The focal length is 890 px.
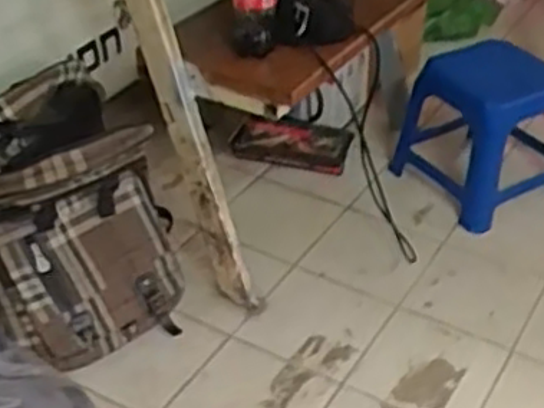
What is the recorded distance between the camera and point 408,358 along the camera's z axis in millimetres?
1332

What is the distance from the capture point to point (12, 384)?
107.3cm

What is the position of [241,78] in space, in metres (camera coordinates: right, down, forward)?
(-0.040, -0.168, 1.192)

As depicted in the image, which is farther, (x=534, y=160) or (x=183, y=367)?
(x=534, y=160)

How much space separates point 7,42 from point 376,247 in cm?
67.1

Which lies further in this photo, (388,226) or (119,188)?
(388,226)

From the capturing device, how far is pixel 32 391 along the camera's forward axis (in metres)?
1.078

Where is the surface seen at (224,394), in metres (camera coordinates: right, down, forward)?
(-0.066, 0.270, 1.268)

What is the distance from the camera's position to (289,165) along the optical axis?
1684 millimetres

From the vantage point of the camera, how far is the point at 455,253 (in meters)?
1.515

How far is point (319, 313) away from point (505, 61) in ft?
1.836

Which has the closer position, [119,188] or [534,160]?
[119,188]

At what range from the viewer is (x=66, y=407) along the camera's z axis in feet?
3.636

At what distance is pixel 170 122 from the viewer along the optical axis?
48.55 inches

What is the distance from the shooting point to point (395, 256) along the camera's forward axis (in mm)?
1494

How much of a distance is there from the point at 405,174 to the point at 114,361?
0.676 m

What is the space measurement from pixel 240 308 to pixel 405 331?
10.23 inches

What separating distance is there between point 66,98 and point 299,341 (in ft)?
1.612

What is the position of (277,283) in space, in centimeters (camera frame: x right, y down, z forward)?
(1.0, 13.0, 144.9)

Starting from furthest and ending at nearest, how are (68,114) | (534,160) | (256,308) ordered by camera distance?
1. (534,160)
2. (256,308)
3. (68,114)

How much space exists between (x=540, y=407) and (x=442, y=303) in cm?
23.6

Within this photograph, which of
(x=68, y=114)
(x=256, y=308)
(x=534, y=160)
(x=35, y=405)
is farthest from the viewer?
(x=534, y=160)

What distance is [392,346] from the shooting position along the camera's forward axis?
53.20 inches
